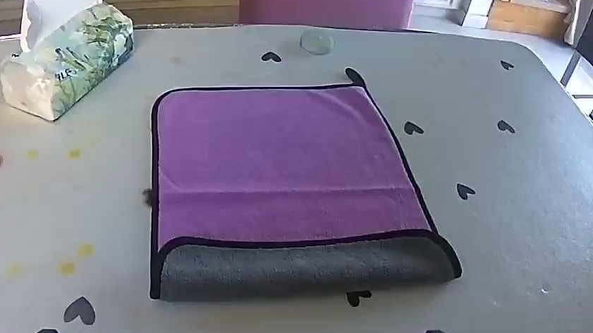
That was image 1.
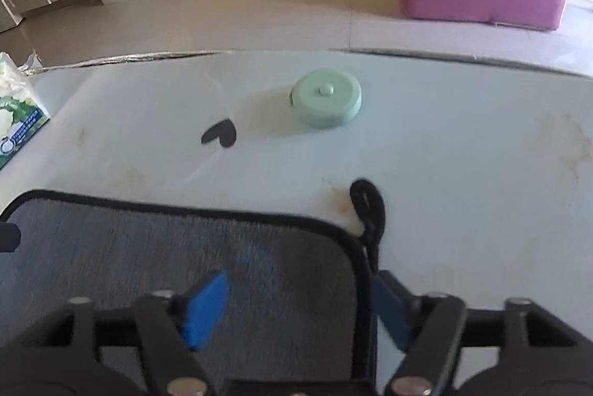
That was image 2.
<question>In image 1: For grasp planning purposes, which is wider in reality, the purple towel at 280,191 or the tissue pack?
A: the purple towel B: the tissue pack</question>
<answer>A</answer>
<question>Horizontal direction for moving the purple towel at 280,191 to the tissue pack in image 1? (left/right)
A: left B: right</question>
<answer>A</answer>
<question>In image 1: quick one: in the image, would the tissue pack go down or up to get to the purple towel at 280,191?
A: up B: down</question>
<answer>B</answer>
